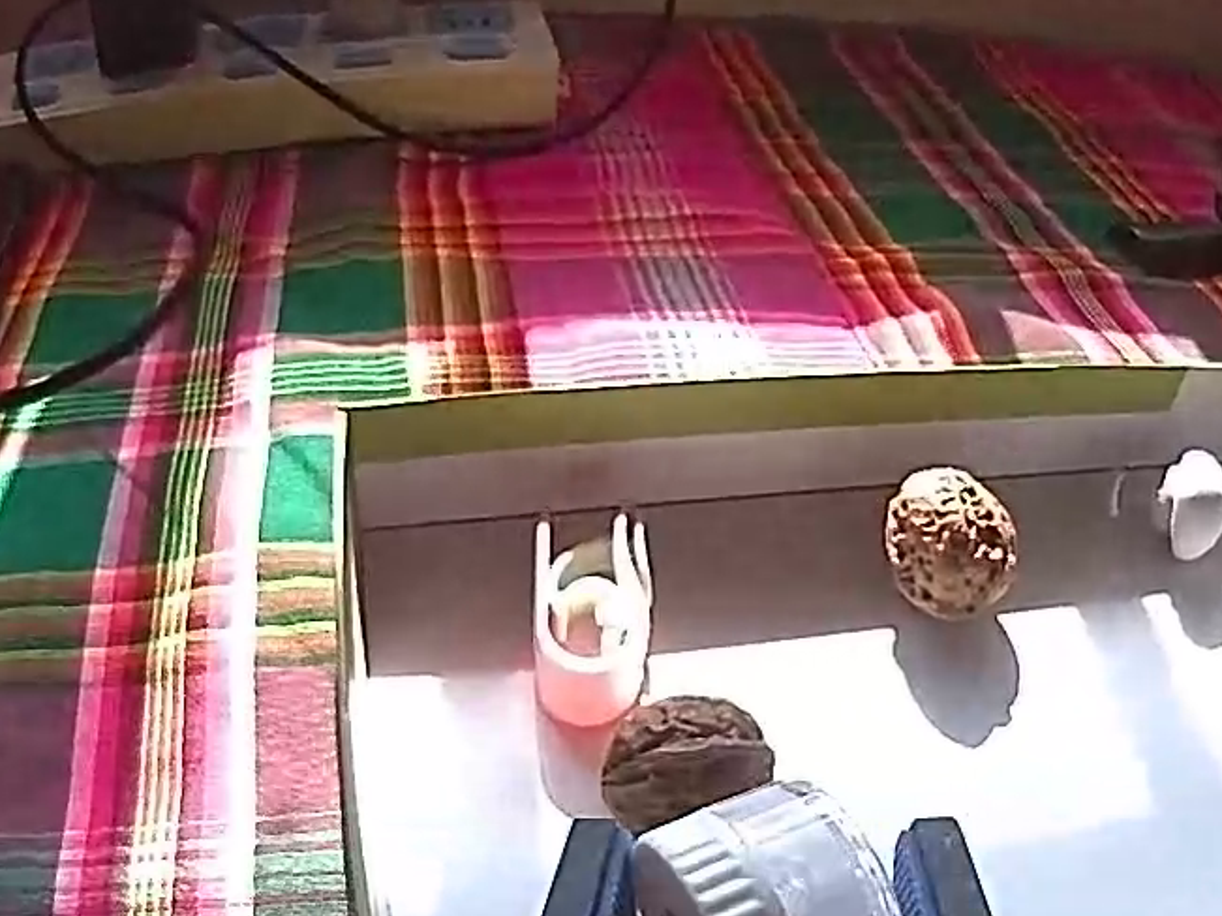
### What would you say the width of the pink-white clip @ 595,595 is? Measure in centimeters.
about 2.3 cm

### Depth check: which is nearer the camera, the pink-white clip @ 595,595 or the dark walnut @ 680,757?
the dark walnut

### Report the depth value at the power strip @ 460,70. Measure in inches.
about 14.6 in

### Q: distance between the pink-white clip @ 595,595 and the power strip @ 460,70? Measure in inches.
about 9.6 in

